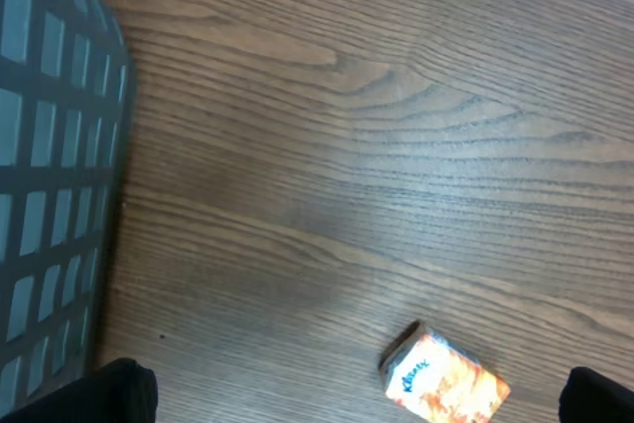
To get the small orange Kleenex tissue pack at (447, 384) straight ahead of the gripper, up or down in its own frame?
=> The gripper should go down.
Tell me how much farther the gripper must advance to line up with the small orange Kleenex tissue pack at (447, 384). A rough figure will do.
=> 15 cm or so.
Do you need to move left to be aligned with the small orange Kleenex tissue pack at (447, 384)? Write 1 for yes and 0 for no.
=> 0
